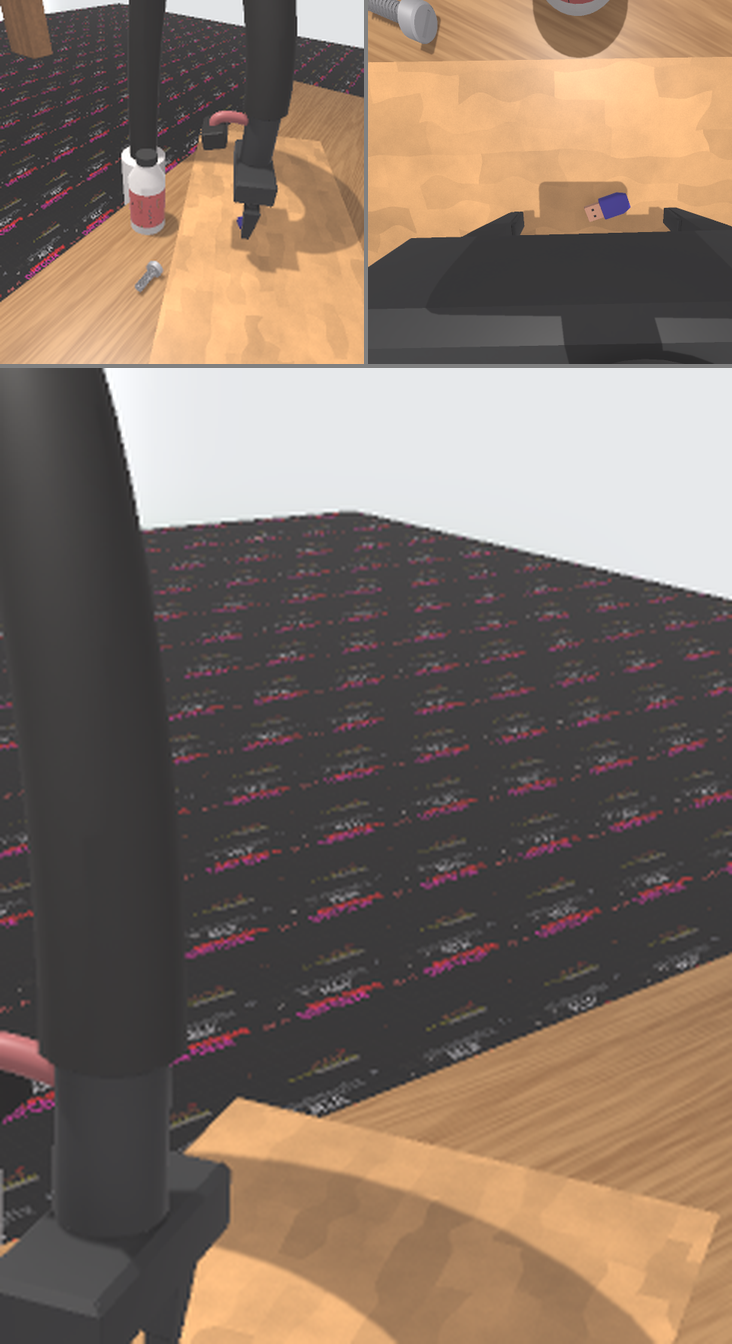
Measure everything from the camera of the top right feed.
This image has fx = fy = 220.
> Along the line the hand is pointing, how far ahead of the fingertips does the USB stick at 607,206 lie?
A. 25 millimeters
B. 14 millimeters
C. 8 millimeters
A
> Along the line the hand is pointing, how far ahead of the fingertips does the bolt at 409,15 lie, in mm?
13 millimeters.
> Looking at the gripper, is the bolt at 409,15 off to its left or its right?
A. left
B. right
A
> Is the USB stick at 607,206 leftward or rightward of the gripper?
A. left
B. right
B
